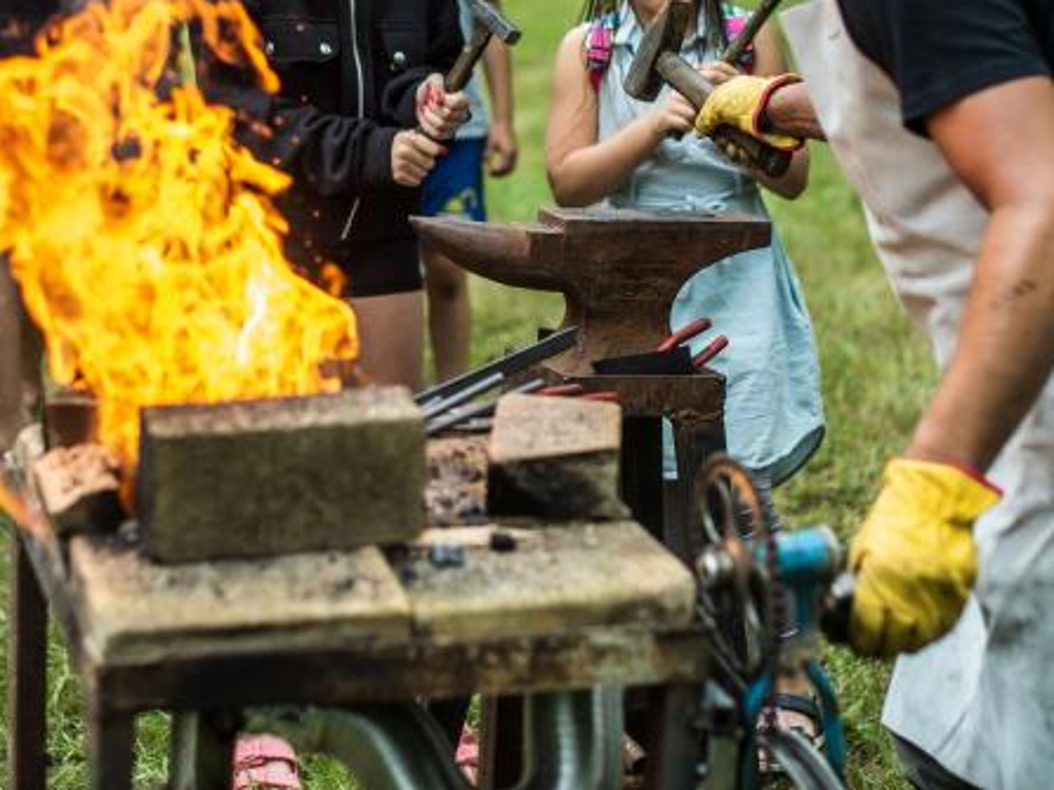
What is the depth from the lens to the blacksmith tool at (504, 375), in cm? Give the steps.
Edge pixels: (421, 411), (575, 341)
True size across the view ≈ 24.9 cm
Apparent size = √((575 - 421)² + (411 - 341)²) = 169 px
Focal length ≈ 1950 px
Depth = focal length · true size / apparent size = 1950 · 24.9 / 169 = 287.3 cm
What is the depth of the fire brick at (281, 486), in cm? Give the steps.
Edge pixels: (132, 489), (425, 462)
True size across the view ≈ 32.7 cm
Apparent size = √((425 - 132)² + (489 - 462)²) = 294 px
Depth = focal length · true size / apparent size = 1950 · 32.7 / 294 = 216.9 cm
